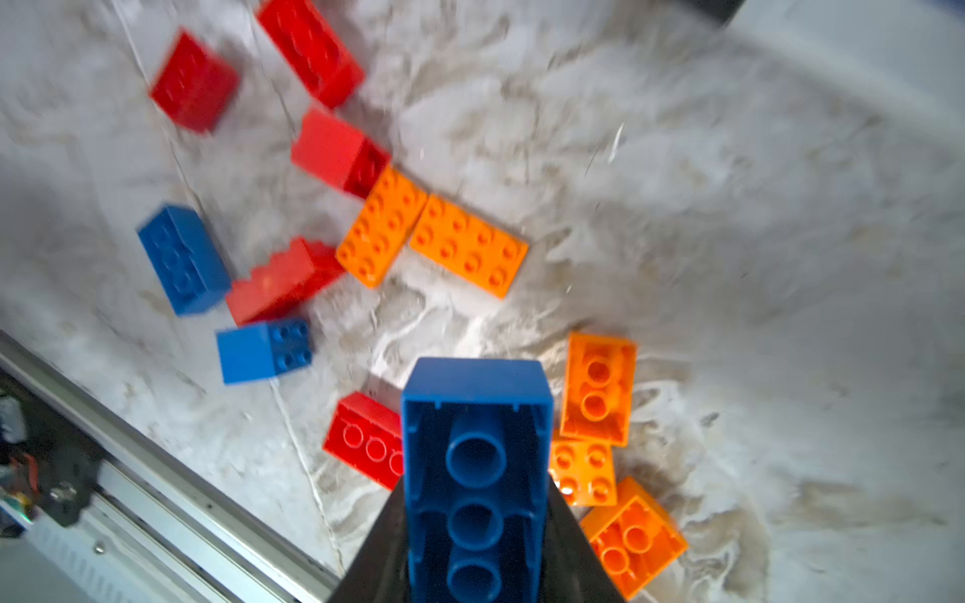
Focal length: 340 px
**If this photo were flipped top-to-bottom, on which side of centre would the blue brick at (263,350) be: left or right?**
left

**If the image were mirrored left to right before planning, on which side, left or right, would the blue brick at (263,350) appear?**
right

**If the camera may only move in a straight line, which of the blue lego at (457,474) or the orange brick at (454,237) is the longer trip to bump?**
the orange brick

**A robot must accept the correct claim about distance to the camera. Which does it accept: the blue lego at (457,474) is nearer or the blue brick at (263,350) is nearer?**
the blue lego is nearer

